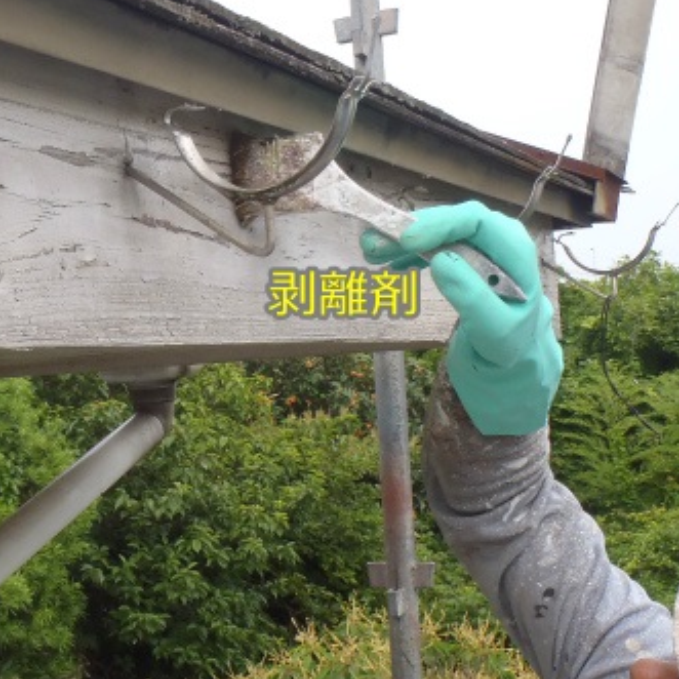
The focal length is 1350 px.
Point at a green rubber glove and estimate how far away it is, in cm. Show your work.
Pixel: (489, 323)
Edge pixels: (437, 208), (538, 427)
Span in pixels = √((538 - 437)² + (427 - 208)²) = 241 px
True span ≈ 20.1 cm
Depth = focal length · true span / span in pixels = 1350 · 20.1 / 241 = 112.6 cm
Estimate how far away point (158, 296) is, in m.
1.092
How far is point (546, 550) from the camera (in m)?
1.206
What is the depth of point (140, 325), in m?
1.070
